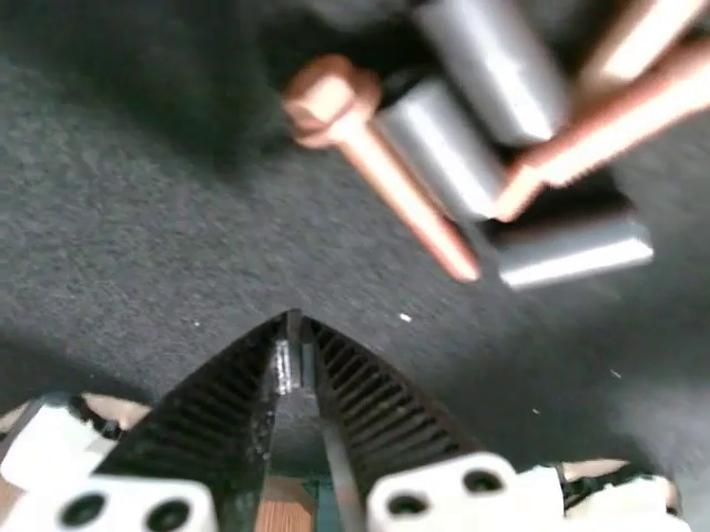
Looking at the bolt at (377,167) and the surface at (184,320), what sits nearer the lens is the bolt at (377,167).
The Euclidean distance from the bolt at (377,167) to the surface at (184,320) measures 12 cm.
Checking the surface at (442,297) against the surface at (95,132), the one with less depth is the surface at (95,132).
From where the picture was taken, the surface at (350,187) is about 16 cm away.
The camera sees the surface at (79,79) at a depth of 14 cm.
The 3D distance between the surface at (95,132) and the surface at (350,187) comes to 8 cm.
The camera sees the surface at (23,52) at a depth of 14 cm.
From the lens, the surface at (206,146) is about 15 cm away.
